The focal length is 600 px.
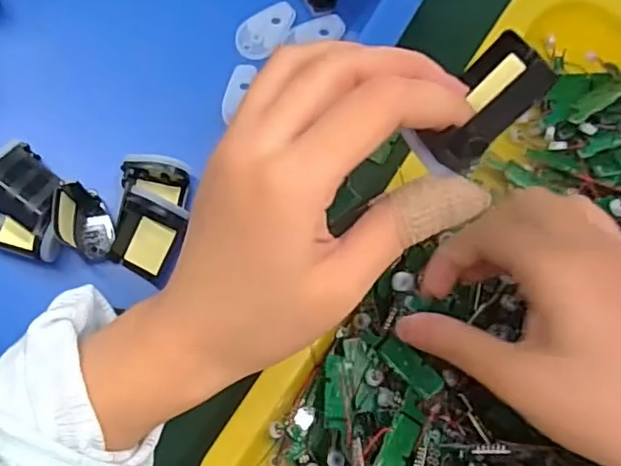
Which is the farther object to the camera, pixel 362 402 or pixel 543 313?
pixel 362 402

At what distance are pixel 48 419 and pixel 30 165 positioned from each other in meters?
0.151

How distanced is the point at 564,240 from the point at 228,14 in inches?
9.27

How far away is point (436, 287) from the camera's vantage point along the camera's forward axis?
0.893ft

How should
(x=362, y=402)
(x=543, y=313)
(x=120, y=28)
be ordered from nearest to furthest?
1. (x=543, y=313)
2. (x=362, y=402)
3. (x=120, y=28)

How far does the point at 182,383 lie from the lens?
0.661 feet

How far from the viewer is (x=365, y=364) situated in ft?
0.951

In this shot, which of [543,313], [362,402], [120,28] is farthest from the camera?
[120,28]

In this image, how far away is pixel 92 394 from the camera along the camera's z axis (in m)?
0.196

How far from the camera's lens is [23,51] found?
324 mm

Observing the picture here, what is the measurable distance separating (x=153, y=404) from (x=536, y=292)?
0.144 meters

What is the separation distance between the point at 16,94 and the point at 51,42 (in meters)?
0.038

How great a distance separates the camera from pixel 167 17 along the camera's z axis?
36.3 cm

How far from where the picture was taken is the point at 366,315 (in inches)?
11.81

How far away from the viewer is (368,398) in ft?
0.934

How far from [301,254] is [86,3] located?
0.246 m

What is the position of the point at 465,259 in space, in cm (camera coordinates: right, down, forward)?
(6.0, 1.2, 26.5)

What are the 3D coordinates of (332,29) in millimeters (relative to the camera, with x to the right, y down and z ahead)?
(8, -106, 339)

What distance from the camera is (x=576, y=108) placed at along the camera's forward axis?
336 mm

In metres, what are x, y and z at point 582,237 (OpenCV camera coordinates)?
(0.094, 0.004, 0.242)

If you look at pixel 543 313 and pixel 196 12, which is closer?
pixel 543 313

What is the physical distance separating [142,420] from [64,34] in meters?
0.241
